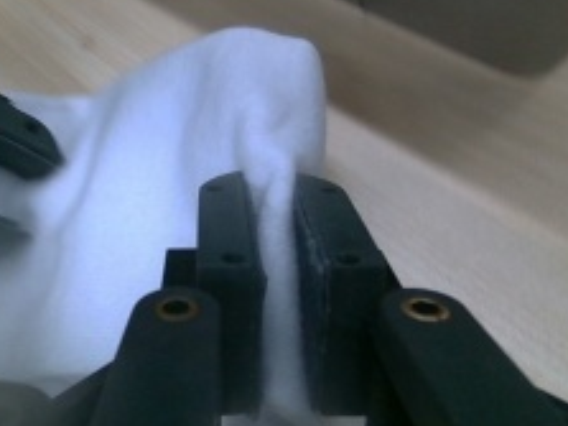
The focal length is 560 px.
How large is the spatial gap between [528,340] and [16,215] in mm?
129

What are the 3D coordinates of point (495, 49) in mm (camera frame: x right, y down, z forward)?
(55, -43, 150)

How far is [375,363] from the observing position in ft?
0.252

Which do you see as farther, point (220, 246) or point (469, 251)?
point (469, 251)

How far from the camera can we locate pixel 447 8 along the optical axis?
0.479 feet

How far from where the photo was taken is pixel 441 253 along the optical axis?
143mm

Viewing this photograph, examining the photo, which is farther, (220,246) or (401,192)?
(401,192)

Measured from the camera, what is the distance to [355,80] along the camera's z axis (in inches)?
6.45

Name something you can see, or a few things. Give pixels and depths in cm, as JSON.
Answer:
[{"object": "sock", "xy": [189, 121], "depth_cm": 12.2}]

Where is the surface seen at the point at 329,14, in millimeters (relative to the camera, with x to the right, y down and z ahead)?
(14, -62, 173)

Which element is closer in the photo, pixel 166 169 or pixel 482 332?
pixel 482 332

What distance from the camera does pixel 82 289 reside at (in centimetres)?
12.0

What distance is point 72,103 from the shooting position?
0.165 m

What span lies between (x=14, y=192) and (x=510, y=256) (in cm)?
12.9

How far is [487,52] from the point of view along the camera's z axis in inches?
6.02

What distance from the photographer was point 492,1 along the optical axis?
0.439ft

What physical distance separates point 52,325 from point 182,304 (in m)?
0.066

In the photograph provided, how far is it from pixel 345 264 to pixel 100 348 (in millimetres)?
64
